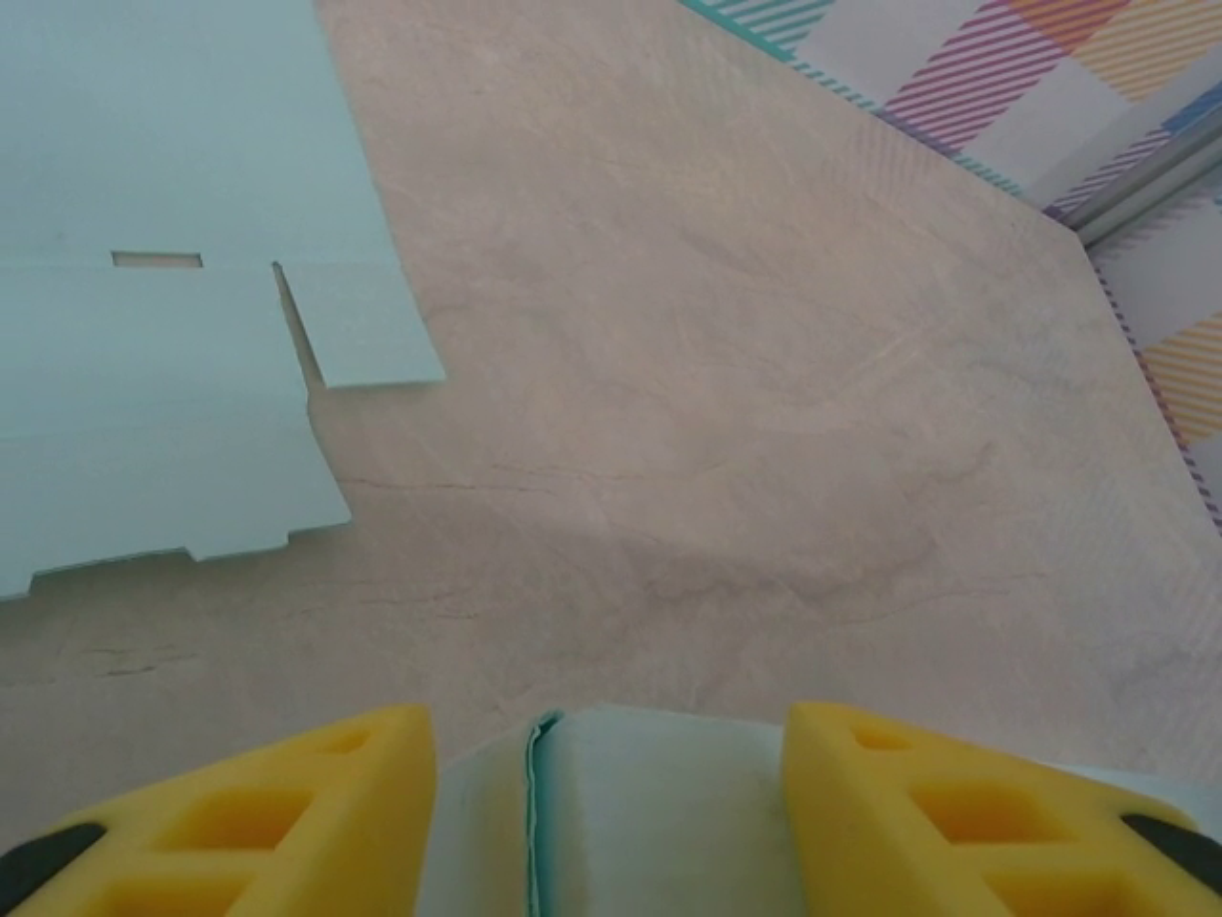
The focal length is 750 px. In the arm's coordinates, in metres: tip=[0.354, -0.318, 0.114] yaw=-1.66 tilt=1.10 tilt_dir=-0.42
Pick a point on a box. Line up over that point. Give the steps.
Box: pixel (650, 803)
Going straight down, the gripper lands at: (603, 745)
Offset right in the picture ~ 0.005 m
Offset up in the picture ~ -0.007 m
Picture right, in the arm's axes = (cos(yaw), sin(yaw)) = (cos(-1.66), sin(-1.66)) = (-0.089, -0.996)
Picture up, in the arm's axes = (-sin(yaw), cos(yaw)) = (0.996, -0.089)
Move = offset right * picture right + offset up * picture up = 0.005 * (-0.089, -0.996) + (-0.007) * (0.996, -0.089) = (-0.007, -0.004) m
New position = tip + move = (0.354, -0.318) + (-0.007, -0.004) = (0.347, -0.322) m
Distance to move = sqrt((-0.007)**2 + (-0.004)**2) = 0.008 m
Lined up before the move (within 0.02 m)? 0.008 < 0.02, so yes
